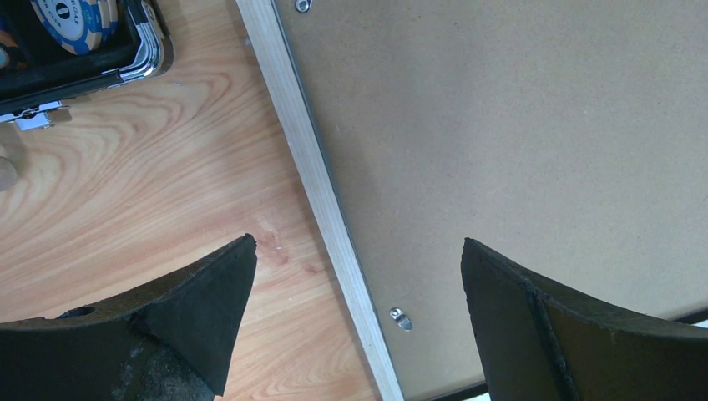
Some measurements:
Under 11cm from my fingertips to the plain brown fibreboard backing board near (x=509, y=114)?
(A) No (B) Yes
(A) No
